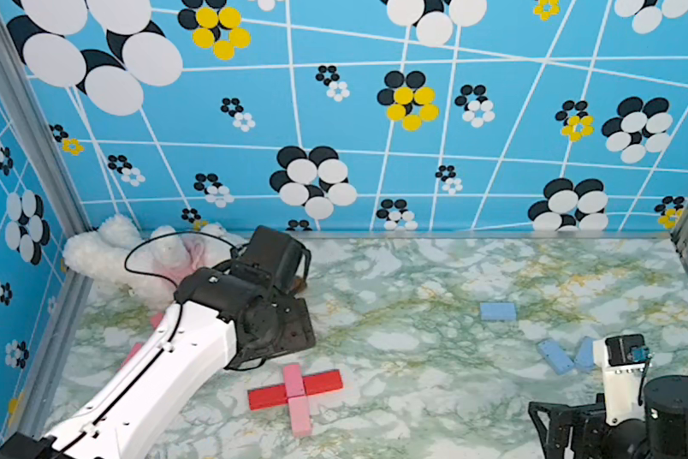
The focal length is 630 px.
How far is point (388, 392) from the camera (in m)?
1.01
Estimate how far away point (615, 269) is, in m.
1.18
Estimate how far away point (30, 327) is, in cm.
111.3
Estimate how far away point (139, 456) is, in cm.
49.1
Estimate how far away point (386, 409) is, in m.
0.99
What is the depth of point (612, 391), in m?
0.66
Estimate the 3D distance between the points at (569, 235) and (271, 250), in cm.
79.6
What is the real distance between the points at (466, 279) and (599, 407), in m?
0.51
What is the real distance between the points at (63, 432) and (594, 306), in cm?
92.3
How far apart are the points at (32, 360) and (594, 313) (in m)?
0.99
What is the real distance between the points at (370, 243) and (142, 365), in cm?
74.5
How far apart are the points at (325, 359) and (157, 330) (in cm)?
51.9
